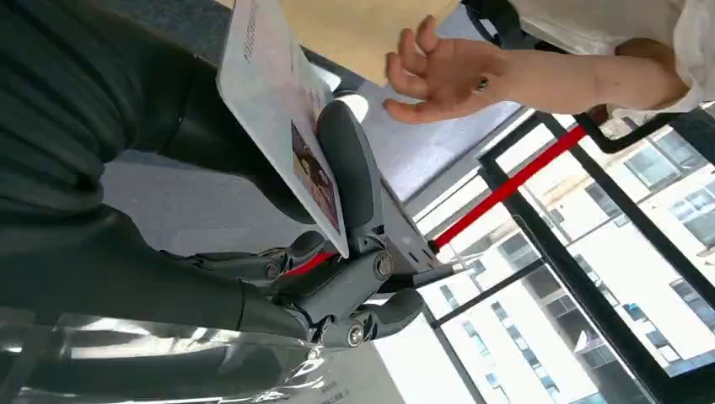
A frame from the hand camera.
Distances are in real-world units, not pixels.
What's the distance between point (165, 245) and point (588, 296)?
9.5 feet
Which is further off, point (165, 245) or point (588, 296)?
point (588, 296)
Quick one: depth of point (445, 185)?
10.9 feet
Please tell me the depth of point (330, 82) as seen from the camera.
5.4 feet
